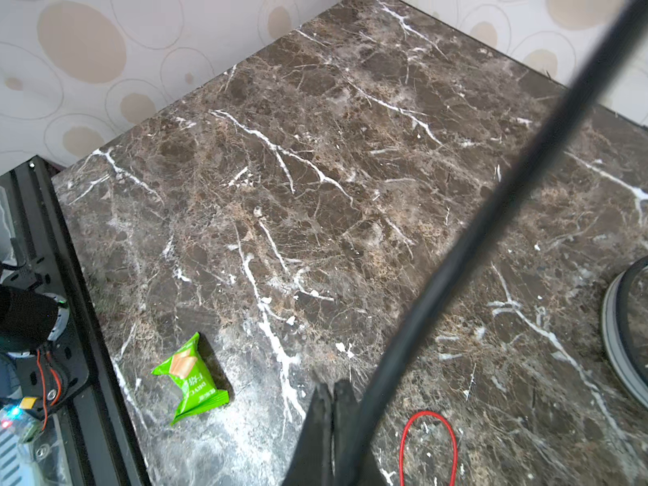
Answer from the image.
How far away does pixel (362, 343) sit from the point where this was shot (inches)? 11.6 in, roughly.
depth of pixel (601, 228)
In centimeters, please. That's 30.8 cm.
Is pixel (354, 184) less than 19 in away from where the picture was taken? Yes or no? yes
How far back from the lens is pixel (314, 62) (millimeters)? 496 mm or so.
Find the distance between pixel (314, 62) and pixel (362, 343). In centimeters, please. Best guess: 46.1 cm.
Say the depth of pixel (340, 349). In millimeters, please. It's 296 mm away.
